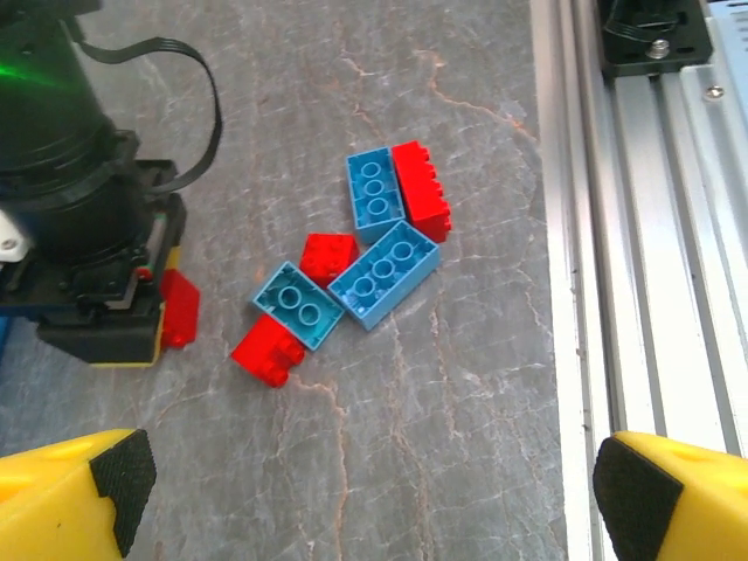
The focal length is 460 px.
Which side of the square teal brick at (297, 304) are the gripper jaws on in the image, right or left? right
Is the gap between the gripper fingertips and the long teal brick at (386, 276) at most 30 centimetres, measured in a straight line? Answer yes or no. yes
